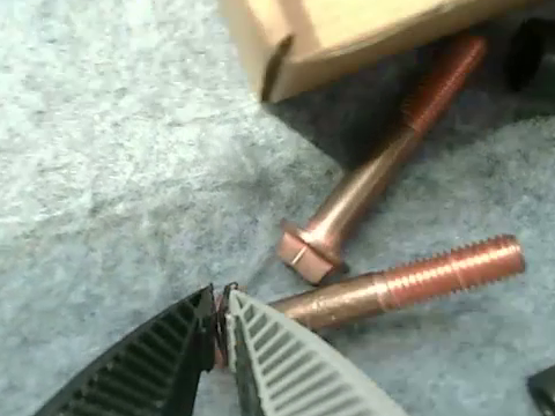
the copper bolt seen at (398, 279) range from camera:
0.120 m.
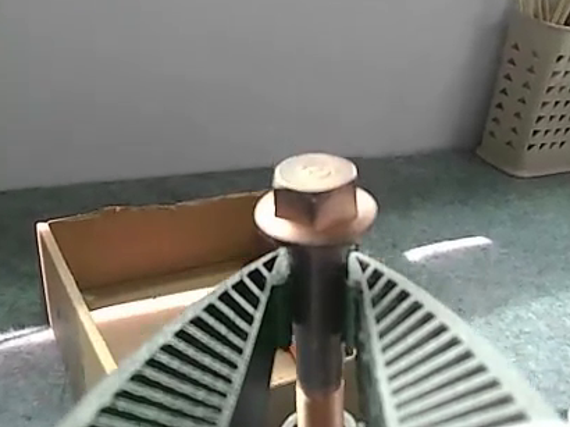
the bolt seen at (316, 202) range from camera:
0.110 m.
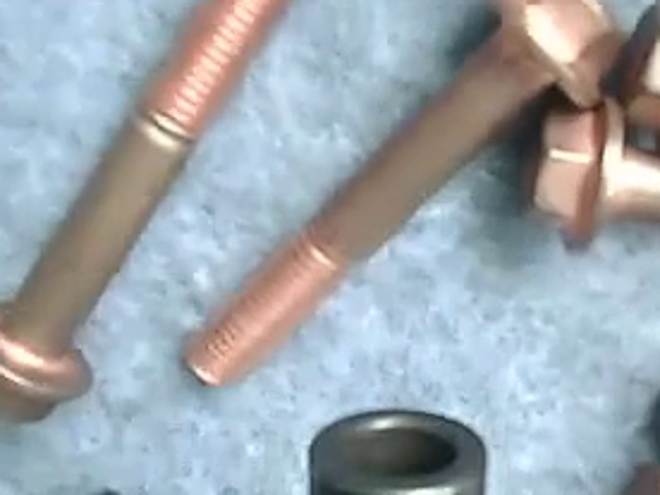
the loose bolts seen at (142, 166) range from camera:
0.146 m.
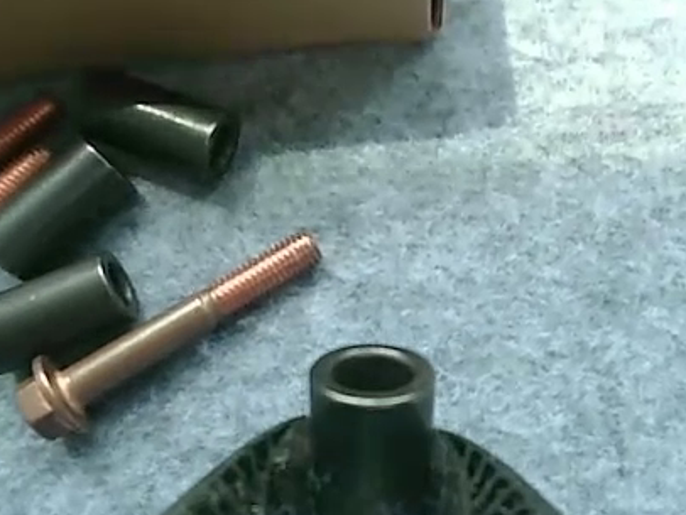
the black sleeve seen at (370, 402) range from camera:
0.105 m.
